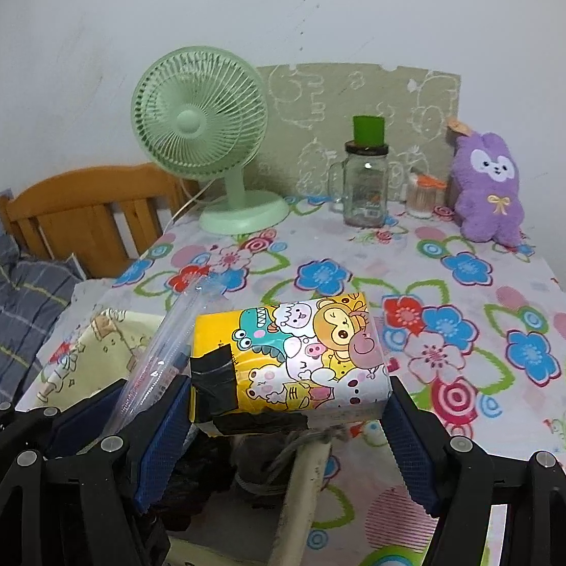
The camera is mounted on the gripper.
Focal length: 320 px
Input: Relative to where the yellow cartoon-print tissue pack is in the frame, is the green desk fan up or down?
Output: Up
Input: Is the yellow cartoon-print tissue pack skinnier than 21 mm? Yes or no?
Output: No
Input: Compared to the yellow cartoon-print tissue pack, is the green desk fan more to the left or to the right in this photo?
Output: Left
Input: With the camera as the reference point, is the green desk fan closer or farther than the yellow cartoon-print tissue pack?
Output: Farther
